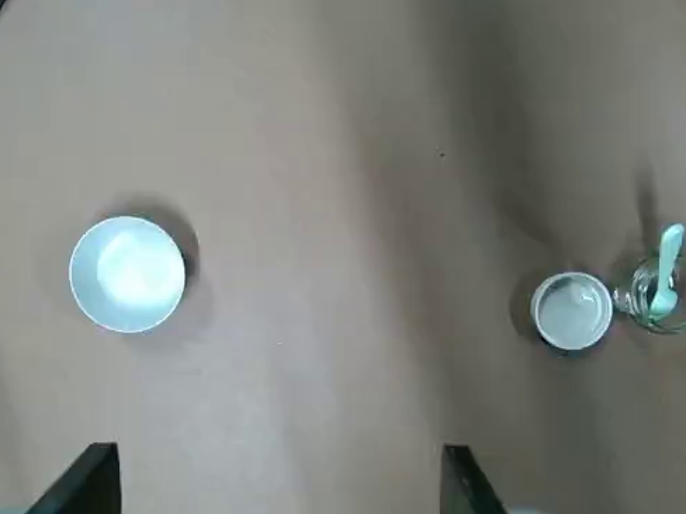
In this image, the depth of pixel (59, 201) is roughly 58.0cm.
From the viewpoint of this photo, pixel (40, 367) is 58.8cm away.
A string stretched from pixel (59, 201) to pixel (626, 306) would measure 61.9cm.
The Euclidean distance from pixel (561, 372) to pixel (394, 153) measures 30.8cm.
The z-distance from the camera to pixel (208, 489) is 60.5cm.
Measured from the camera, pixel (294, 31) is 58.4cm away.
The estimated depth of pixel (561, 372) from the camera is 61.9cm.
